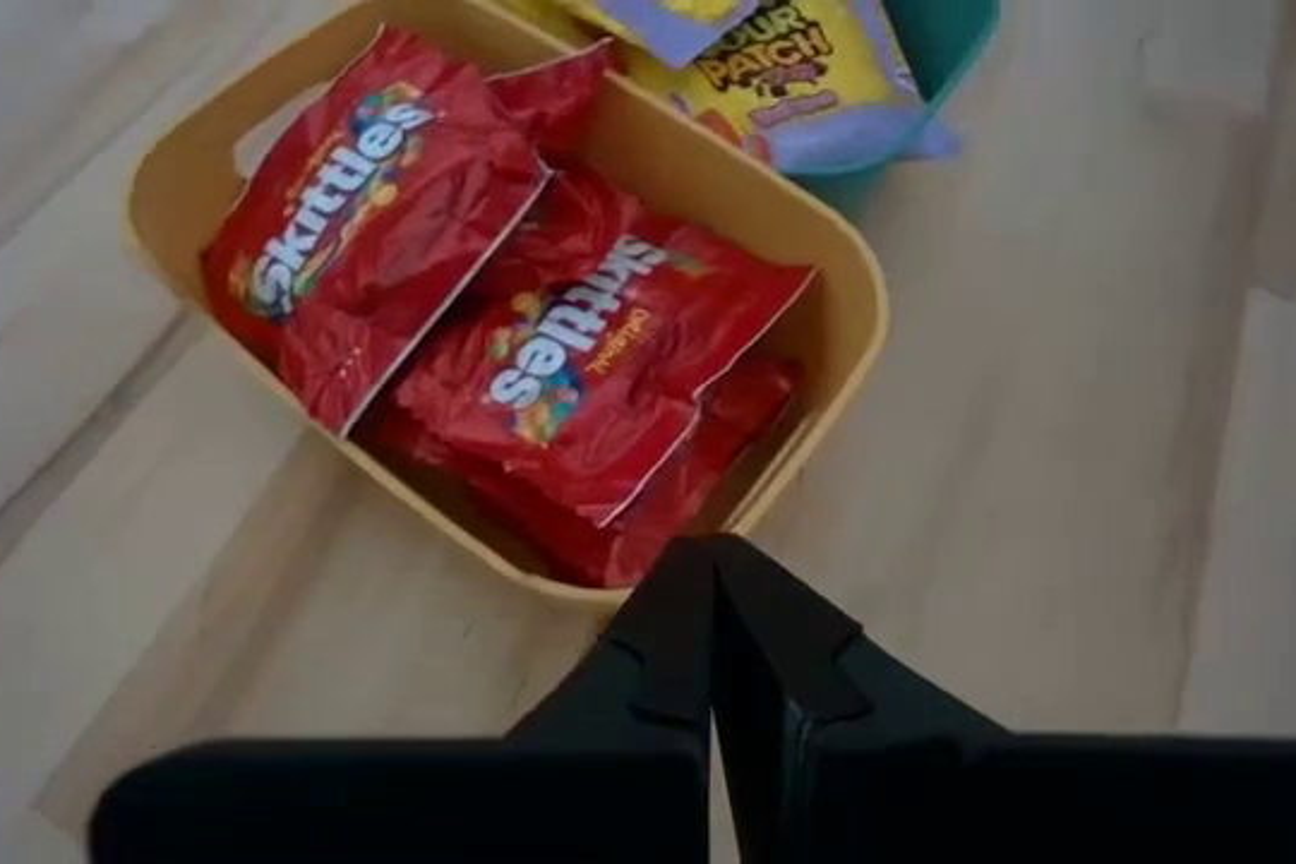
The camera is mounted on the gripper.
from the camera's view, the shiny red candy packet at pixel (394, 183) is, relative to the yellow tray at pixel (651, 152), on the left.
The way the teal tray at pixel (939, 44) must go, vertically in the frame, to land at the shiny red candy packet is down.
Horizontally in the image, the shiny red candy packet is, relative to the teal tray at pixel (939, 44), to the left.
